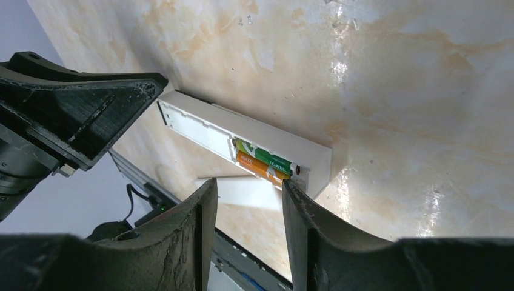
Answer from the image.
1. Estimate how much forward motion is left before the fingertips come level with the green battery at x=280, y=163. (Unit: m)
0.009 m.
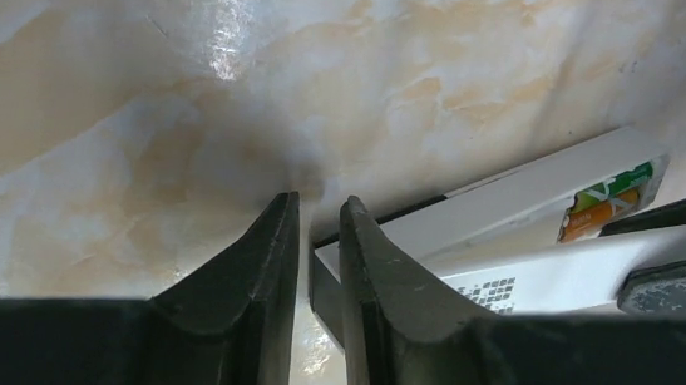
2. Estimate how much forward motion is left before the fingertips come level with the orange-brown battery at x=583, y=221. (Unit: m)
0.023 m.
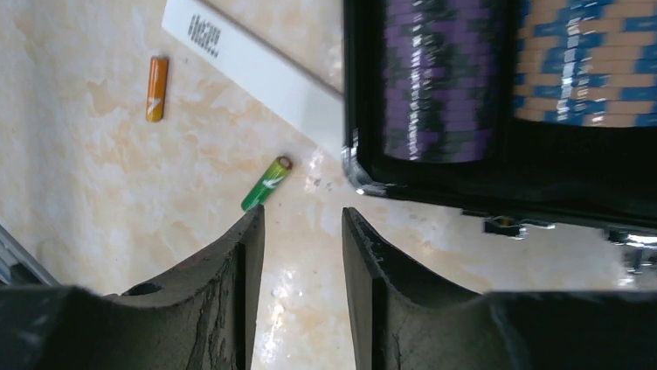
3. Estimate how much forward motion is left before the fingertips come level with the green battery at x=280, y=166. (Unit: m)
0.052 m.
